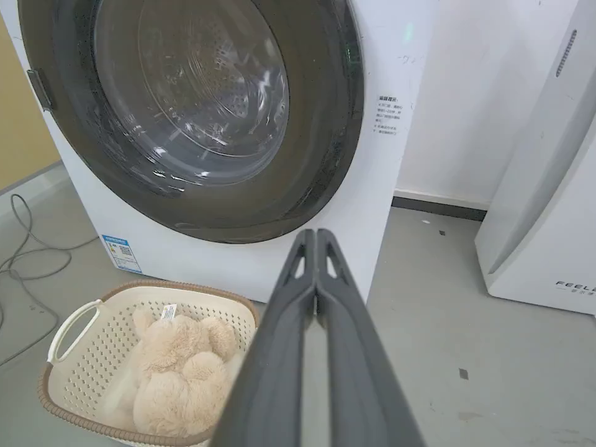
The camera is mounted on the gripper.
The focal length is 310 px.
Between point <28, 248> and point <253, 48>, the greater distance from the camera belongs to point <28, 248>.
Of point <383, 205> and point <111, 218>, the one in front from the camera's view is point <383, 205>.
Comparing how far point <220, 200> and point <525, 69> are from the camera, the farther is point <525, 69>.
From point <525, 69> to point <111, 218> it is 101.2 cm.
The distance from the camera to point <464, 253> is 86.0 cm.
